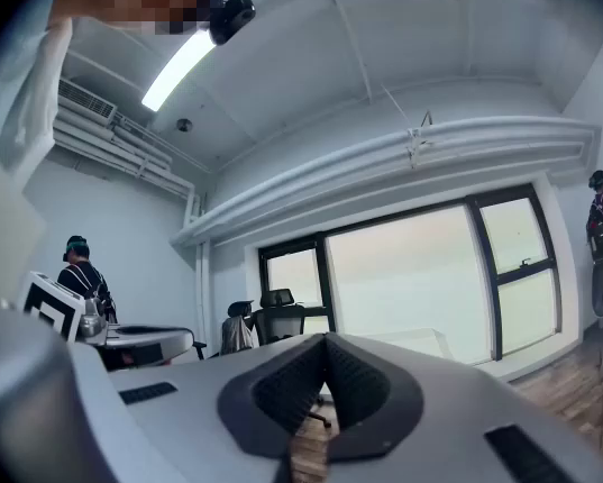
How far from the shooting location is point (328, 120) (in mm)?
1820

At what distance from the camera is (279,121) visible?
81.28 inches

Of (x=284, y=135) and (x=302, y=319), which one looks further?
(x=284, y=135)

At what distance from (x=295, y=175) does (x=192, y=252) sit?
2233 mm

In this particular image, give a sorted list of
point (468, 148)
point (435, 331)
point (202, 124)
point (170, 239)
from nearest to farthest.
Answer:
point (468, 148) → point (435, 331) → point (202, 124) → point (170, 239)

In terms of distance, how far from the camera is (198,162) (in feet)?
8.358

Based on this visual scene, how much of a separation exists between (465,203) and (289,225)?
1925 millimetres

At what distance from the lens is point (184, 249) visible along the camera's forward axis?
2447 millimetres

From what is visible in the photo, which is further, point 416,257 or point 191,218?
point 191,218

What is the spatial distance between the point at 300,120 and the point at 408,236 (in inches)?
78.21

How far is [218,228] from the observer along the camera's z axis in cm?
205.7

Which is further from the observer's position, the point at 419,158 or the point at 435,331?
the point at 435,331

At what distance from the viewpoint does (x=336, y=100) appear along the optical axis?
5.773ft

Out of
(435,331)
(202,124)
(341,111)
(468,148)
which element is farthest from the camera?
(202,124)

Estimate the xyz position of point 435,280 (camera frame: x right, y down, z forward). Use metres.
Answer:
(1.296, 0.374, 1.325)

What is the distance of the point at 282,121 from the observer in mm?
2071

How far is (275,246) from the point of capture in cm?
229.9

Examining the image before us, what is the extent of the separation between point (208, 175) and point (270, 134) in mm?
1395

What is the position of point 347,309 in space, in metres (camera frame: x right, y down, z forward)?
(0.495, 0.748, 1.722)

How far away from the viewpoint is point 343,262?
6.082 feet

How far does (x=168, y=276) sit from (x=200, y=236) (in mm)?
778

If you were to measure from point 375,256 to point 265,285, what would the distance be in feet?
4.862

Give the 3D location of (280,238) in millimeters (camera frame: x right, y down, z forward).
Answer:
(-261, -35, 2066)
